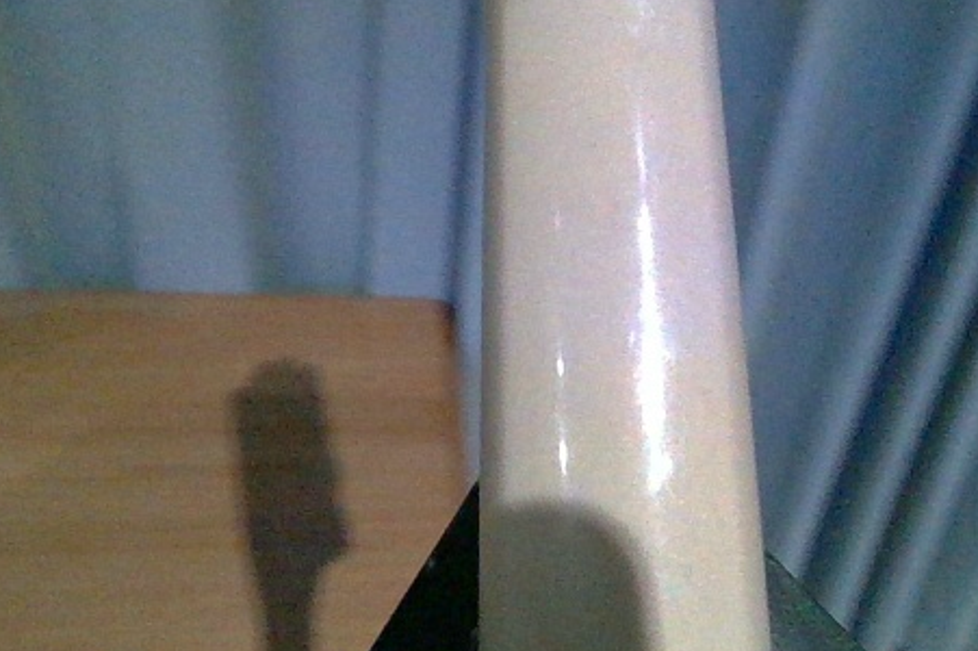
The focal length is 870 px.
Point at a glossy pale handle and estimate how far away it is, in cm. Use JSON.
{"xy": [625, 600], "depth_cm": 6.6}
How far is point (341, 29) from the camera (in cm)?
64.0
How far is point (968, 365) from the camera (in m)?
0.783
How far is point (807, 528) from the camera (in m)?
0.876
